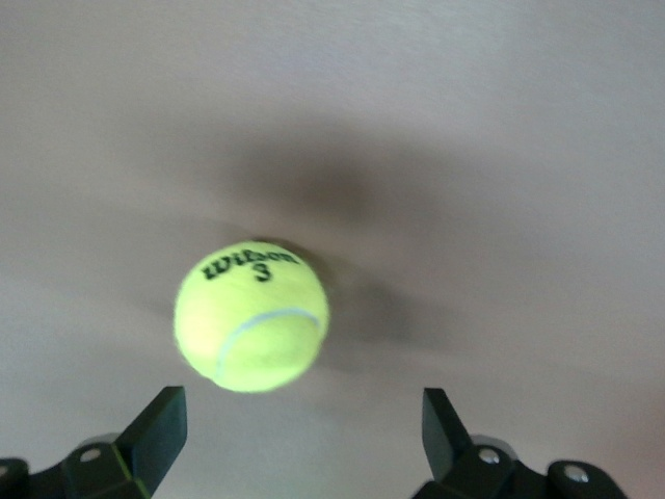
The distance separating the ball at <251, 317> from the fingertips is 4.6 centimetres.
